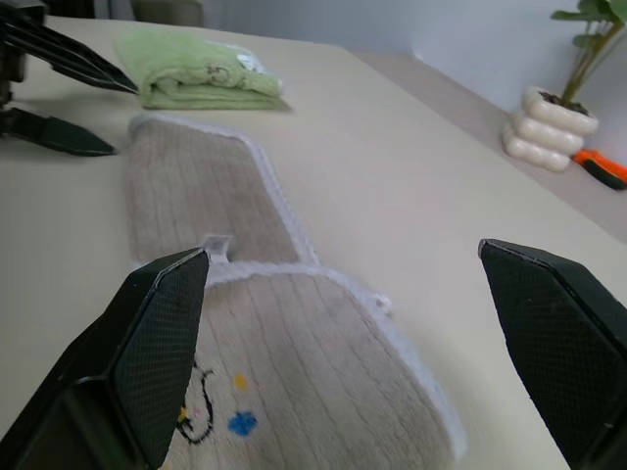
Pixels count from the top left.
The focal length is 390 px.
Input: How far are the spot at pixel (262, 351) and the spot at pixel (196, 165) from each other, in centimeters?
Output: Approximately 17.5 centimetres
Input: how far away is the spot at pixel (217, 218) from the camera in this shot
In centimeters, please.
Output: Approximately 26.7 centimetres
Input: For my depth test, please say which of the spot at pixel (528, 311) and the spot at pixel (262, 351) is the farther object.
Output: The spot at pixel (262, 351)
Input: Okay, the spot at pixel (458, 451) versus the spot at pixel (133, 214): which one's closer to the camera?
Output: The spot at pixel (458, 451)
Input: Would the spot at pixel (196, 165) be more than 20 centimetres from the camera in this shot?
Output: Yes
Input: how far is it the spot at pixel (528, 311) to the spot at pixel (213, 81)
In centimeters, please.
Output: Approximately 38.9 centimetres
